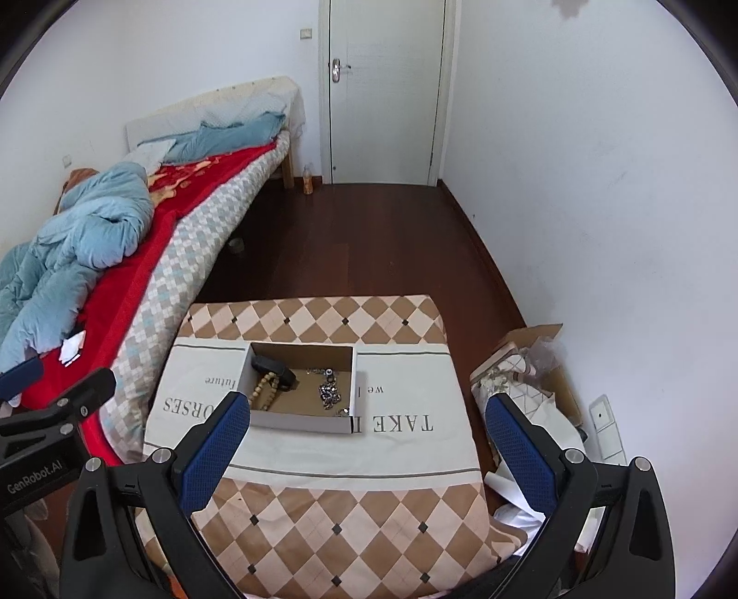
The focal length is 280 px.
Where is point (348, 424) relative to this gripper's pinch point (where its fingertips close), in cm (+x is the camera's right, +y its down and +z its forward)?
(-2.6, 12.2, 25.7)

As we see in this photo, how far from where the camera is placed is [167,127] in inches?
57.17

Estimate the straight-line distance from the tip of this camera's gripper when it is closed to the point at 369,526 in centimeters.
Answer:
32.2

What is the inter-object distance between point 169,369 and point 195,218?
601 mm

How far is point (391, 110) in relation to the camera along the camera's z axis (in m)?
1.69

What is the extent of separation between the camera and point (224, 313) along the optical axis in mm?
576

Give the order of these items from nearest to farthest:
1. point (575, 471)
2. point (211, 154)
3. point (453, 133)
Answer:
point (575, 471)
point (211, 154)
point (453, 133)

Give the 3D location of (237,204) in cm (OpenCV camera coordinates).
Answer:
(-51.3, -43.6, 99.6)

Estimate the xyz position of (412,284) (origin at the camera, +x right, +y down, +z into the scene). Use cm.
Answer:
(21.3, -13.4, 132.4)

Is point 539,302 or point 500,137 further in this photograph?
point 500,137

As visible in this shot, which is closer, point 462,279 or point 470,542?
point 470,542

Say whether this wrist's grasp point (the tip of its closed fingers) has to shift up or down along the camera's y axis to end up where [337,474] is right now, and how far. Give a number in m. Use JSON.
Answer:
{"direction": "down", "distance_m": 0.201}

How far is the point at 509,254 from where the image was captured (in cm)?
118.2

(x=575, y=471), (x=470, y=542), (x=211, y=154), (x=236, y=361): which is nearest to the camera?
(x=575, y=471)

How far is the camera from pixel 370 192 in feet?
6.64

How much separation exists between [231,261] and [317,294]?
0.58m

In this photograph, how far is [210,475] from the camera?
0.07m

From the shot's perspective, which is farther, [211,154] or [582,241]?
[211,154]

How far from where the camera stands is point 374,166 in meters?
2.04

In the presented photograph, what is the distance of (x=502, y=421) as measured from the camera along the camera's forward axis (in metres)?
0.09

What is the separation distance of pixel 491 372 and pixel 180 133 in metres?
2.49

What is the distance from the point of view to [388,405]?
452 mm

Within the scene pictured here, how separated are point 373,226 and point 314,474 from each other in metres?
1.51

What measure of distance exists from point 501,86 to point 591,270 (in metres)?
1.02

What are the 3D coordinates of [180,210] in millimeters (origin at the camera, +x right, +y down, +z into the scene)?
(-680, -377, 828)

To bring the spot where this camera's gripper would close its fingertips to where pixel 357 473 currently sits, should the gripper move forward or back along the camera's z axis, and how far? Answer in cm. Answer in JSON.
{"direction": "forward", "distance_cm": 24.4}

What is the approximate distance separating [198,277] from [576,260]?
116.3 cm
